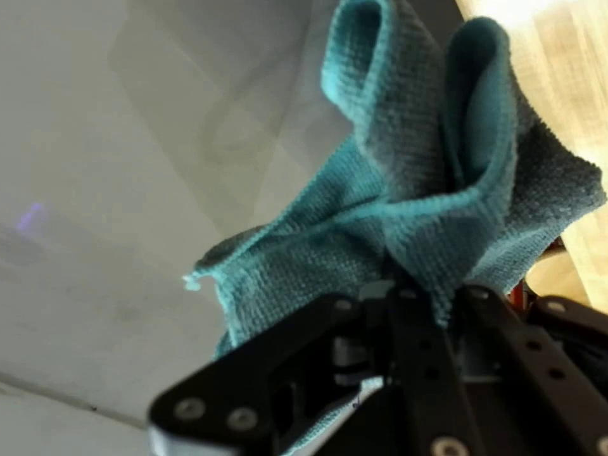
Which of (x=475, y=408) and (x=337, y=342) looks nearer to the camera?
(x=475, y=408)

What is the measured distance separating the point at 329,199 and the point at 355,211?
0.01 m

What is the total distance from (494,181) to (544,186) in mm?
26

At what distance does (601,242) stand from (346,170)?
1.809 ft

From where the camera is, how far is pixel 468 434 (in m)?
0.07

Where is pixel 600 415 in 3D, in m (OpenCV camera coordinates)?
(0.047, 0.030, 0.072)

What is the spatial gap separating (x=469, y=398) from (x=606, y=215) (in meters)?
0.56

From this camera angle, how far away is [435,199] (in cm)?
12.9

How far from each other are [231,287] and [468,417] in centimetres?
10.4

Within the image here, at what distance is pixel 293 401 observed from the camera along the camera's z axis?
0.10 m

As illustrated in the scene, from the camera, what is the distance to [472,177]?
13.2 centimetres

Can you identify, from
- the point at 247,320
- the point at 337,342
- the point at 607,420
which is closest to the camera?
the point at 607,420

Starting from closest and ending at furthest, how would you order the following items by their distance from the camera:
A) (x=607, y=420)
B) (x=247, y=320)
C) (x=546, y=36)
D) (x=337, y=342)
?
1. (x=607, y=420)
2. (x=337, y=342)
3. (x=247, y=320)
4. (x=546, y=36)

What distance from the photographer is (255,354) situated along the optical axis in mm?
99

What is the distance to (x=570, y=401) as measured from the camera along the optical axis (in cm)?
7.6

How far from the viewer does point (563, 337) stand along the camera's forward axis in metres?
0.11

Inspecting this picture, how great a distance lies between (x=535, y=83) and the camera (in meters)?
0.41

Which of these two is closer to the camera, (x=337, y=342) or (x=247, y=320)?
(x=337, y=342)

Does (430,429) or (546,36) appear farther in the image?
(546,36)

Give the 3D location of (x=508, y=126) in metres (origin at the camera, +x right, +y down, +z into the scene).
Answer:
(0.056, -0.028, 0.123)

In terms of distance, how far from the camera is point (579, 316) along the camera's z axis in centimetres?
11.4

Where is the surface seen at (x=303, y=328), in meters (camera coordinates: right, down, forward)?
(0.000, 0.024, 0.110)
